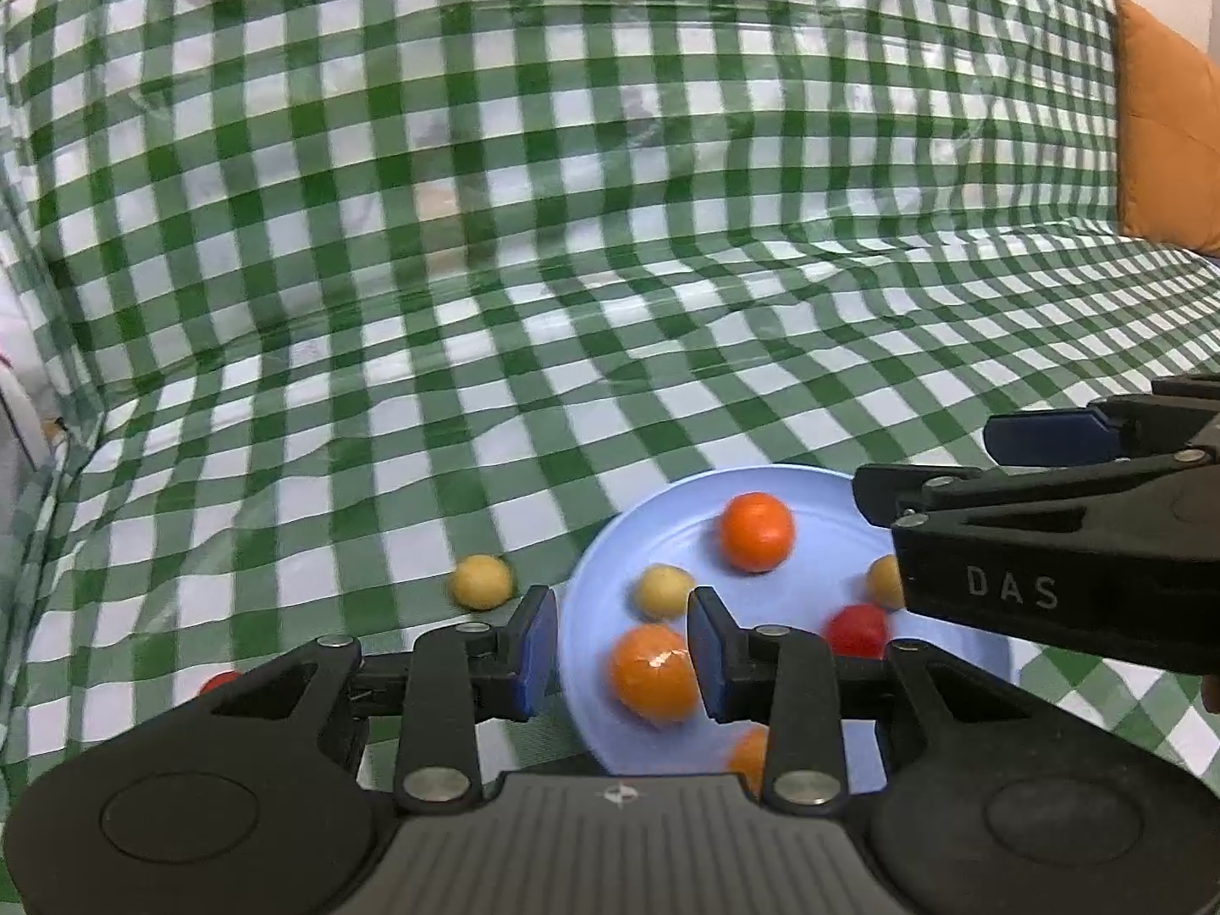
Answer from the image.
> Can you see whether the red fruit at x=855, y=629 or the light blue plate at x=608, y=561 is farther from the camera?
The light blue plate
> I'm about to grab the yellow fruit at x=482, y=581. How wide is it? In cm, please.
3.2 cm
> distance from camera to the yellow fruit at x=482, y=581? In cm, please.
28.3 cm
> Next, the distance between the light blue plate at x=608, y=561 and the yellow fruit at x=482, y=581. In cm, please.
6.0 cm
